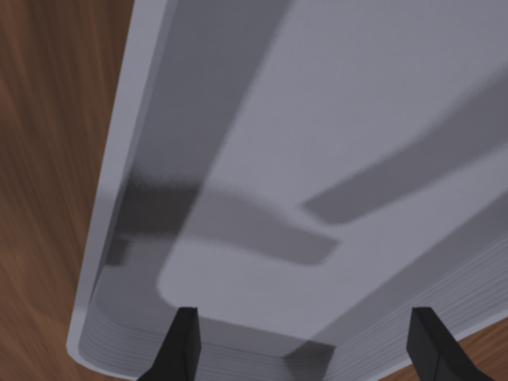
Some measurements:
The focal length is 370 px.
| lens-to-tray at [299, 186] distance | 114 mm |
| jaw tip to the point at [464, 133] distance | 74 mm |
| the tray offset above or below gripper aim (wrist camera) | 43 mm up |
